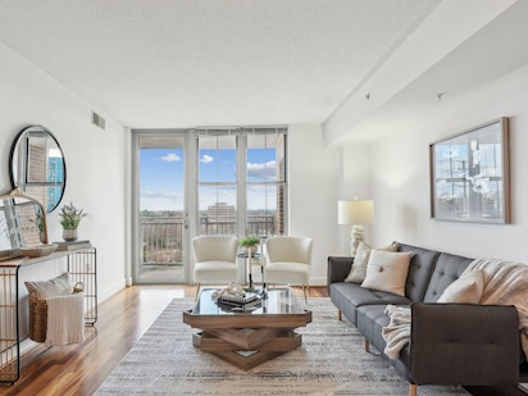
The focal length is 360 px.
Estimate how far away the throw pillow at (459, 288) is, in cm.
229.1
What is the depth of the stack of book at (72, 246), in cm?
357.6
